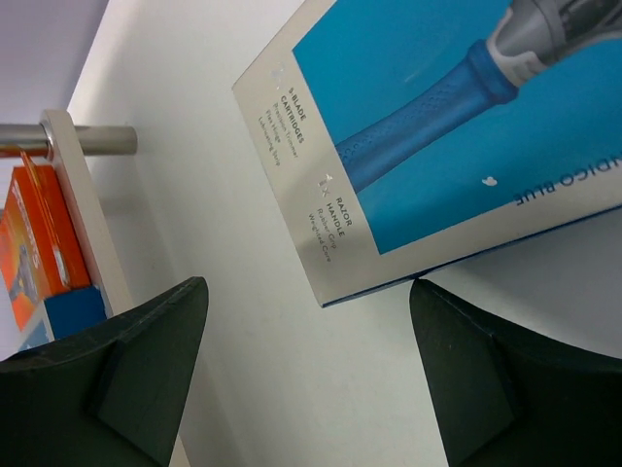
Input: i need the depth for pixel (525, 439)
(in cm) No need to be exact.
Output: 7 cm.
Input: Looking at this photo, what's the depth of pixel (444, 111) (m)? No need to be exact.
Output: 0.11 m or so.
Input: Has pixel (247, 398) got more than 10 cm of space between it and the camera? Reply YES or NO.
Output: YES
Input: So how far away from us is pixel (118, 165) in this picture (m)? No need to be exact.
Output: I'd say 0.36 m.
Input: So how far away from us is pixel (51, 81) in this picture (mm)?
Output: 387 mm, roughly.
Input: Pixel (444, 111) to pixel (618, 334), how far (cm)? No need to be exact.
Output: Approximately 9 cm.
